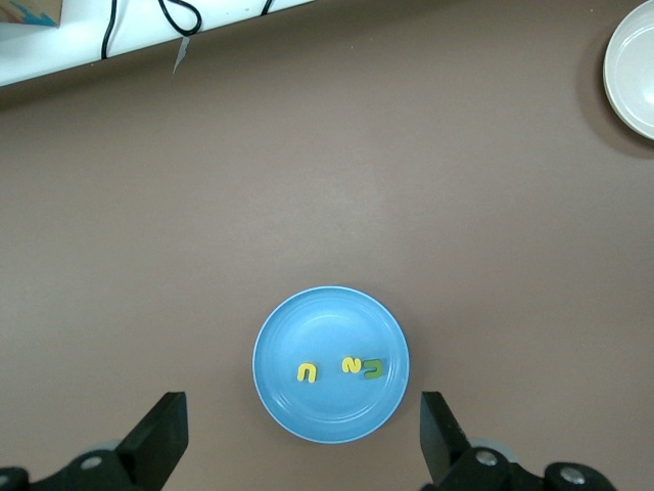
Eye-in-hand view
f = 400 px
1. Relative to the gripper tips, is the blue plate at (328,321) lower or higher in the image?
higher
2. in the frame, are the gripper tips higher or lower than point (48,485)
higher
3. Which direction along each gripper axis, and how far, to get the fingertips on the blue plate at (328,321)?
0.008 metres to the right, 0.062 metres down and 0.350 metres forward
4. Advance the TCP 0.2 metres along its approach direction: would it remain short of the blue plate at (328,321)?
yes
